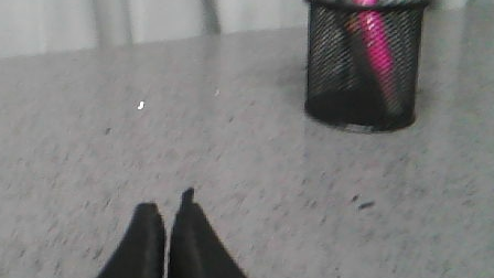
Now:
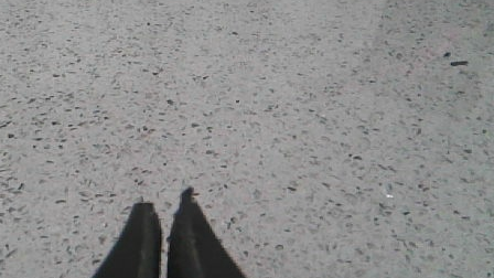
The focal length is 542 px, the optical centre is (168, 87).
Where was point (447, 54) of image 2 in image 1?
[354, 198]
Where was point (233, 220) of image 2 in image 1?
out of view
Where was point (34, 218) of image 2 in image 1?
out of view
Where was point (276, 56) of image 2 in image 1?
hidden
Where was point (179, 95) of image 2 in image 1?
out of view
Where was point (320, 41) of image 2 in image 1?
[243, 201]
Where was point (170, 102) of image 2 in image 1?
out of view
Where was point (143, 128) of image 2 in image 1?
out of view
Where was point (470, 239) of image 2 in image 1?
out of view
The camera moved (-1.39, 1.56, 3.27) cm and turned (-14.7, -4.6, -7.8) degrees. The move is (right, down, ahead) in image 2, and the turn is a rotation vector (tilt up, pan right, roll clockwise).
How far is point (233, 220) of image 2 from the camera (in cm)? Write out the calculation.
In image 1: out of view, so can't triangulate
Depth by eye ≈ 18.0 cm
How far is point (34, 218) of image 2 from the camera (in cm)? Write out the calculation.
In image 1: out of view, so can't triangulate
Depth by eye ≈ 17.6 cm
